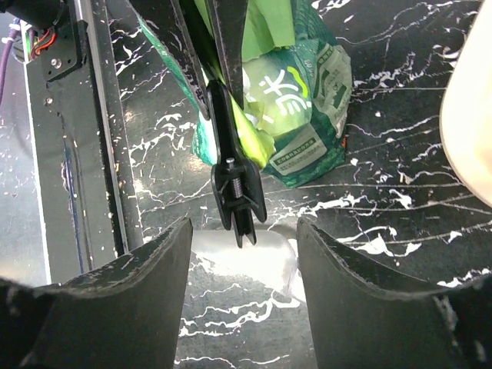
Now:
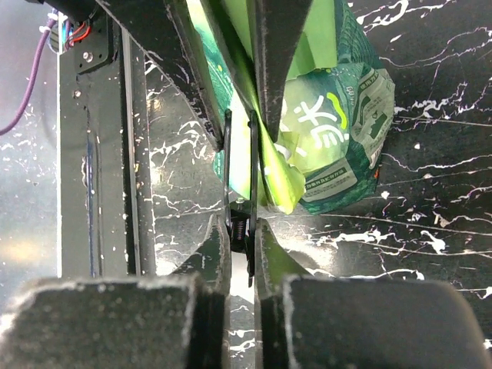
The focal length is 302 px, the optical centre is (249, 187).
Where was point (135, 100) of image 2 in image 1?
[109, 101]
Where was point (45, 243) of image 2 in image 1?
[31, 252]
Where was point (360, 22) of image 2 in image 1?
[316, 7]
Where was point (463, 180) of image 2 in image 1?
[421, 139]
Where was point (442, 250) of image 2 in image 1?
[409, 204]
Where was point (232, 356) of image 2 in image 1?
[229, 333]
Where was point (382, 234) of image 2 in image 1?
[355, 197]
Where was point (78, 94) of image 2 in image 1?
[49, 101]
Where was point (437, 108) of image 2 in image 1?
[391, 77]
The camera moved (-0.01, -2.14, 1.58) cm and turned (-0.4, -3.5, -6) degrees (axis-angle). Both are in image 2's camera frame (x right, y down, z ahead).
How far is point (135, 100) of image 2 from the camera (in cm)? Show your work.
Match in image 1: (109, 101)
Lens distortion: small
Without the rotation = (109, 101) rotated by (0.4, 3.5, 6) degrees = (140, 88)
Shift in y = 88 - 100 = -12 px
Pixels from centre = 88 - 187 = -99 px
Depth = (focal length * move down - pixels from centre * move ahead) / shift = (302 * (-2.14) - (-99) * 1.58) / (-12) = (-646.28 - (-156.42)) / (-12) = -489.86 / (-12) = 40.8 cm
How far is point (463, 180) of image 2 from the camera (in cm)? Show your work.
Match in image 1: (421, 139)
Lens distortion: small
Without the rotation = (421, 139) rotated by (0.4, 3.5, 6) degrees = (451, 155)
Shift in y = 155 - 180 = -25 px
Pixels from centre = 155 - 187 = -32 px
Depth = (focal length * move down - pixels from centre * move ahead) / shift = (302 * (-2.14) - (-32) * 1.58) / (-25) = (-646.28 - (-50.56)) / (-25) = -595.72 / (-25) = 23.8 cm
